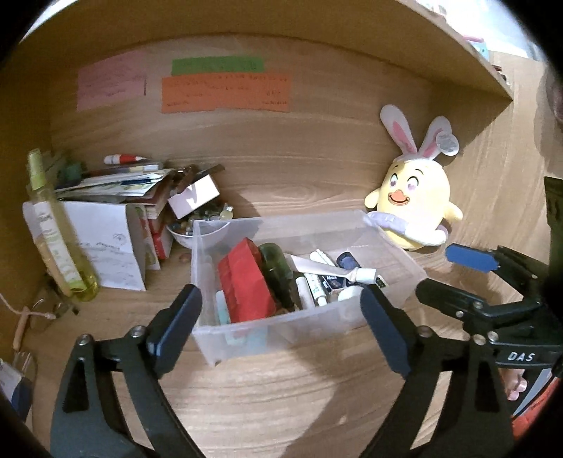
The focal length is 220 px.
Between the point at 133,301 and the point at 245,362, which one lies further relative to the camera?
the point at 133,301

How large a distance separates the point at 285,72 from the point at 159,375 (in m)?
0.379

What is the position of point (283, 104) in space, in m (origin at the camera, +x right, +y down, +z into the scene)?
(0.002, -0.202, 0.310)

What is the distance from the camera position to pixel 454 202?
1.082 feet

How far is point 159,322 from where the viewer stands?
7.4cm

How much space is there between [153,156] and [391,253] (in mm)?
397

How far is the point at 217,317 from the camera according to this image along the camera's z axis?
22.5cm

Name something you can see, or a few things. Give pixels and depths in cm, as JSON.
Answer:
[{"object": "bin", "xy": [388, 245], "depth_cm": 27.9}]

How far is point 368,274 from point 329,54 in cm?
35.0

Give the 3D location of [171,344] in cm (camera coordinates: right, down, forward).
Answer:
(-4.4, 4.6, 7.0)

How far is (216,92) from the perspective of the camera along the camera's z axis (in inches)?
10.81

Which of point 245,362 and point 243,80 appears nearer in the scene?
point 245,362

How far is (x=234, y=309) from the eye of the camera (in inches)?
8.43

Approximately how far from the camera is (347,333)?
0.230 m

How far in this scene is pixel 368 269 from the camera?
9.98 inches

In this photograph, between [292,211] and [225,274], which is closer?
[225,274]

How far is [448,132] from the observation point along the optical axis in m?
0.300

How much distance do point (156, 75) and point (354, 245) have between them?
43.4 cm
